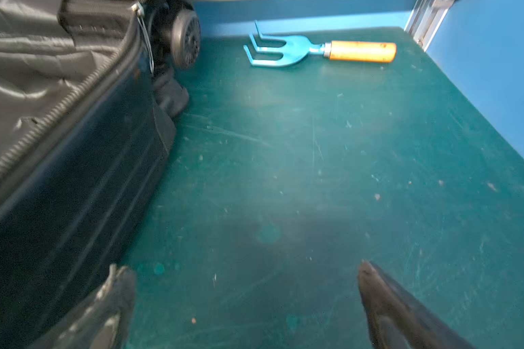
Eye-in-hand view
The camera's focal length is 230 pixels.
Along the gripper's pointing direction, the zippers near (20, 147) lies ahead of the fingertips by 2.2 cm.
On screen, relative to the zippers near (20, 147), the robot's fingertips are lower.
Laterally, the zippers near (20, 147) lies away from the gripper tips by 8.9 cm left.
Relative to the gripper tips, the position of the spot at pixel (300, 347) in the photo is lower.
